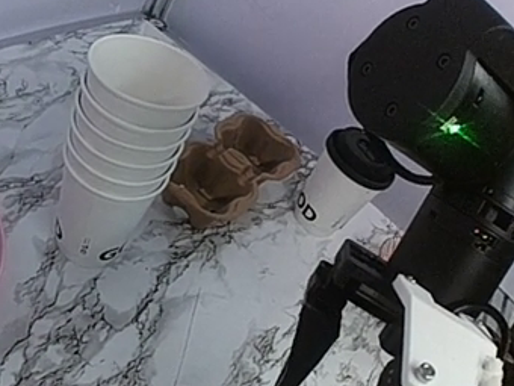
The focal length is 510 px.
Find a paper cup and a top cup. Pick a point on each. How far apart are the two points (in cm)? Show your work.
Paper cup: at (97, 221), depth ≈ 39.4 cm
Top cup: at (145, 79), depth ≈ 36.7 cm
Offset across the image ≈ 11.3 cm
Depth offset = 39.4 − 36.7 = 2.7 cm
Total distance = √(offset across the image² + depth offset²) = √(11.3² + 2.7²) = 11.6 cm
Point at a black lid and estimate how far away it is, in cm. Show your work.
Pixel: (352, 150)
Edge pixels: (330, 134), (392, 181)
Size in pixels = √((392 − 330)² + (181 − 134)²) = 78 px
Actual size ≈ 8.8 cm
Distance = focal length × actual size / size in pixels = 510 × 8.8 / 78 = 57.5 cm
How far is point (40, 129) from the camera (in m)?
0.547
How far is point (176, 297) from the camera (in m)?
0.468
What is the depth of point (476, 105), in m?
0.164
